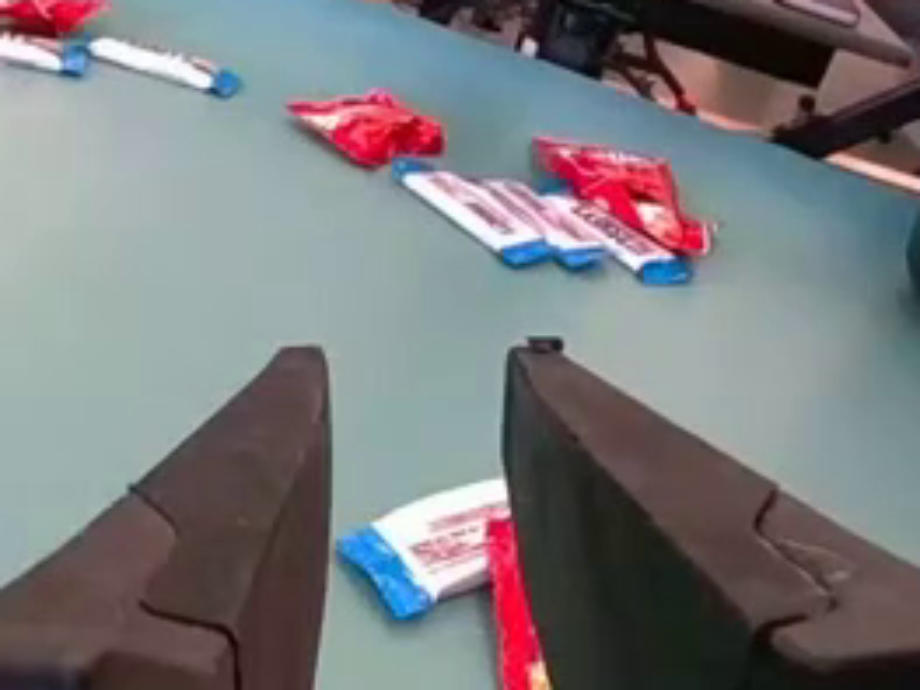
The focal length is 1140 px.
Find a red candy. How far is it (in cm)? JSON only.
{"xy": [613, 180], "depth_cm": 63.0}
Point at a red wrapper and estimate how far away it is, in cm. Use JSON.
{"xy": [33, 8], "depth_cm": 65.6}
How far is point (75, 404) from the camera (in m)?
0.36
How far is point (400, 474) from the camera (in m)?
0.38
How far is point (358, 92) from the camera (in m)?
0.69
